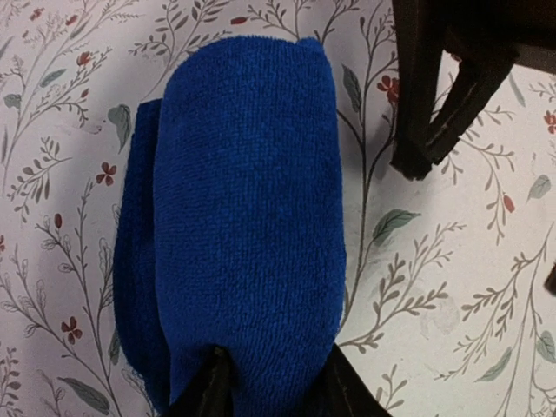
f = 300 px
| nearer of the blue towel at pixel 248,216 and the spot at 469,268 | blue towel at pixel 248,216 |
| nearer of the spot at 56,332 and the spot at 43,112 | spot at 56,332 |
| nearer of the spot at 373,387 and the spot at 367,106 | spot at 373,387 |
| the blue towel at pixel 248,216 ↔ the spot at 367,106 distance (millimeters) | 98 |
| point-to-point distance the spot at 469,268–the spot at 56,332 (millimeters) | 215 |
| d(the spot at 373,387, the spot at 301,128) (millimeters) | 117 |
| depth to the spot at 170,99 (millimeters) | 88 |
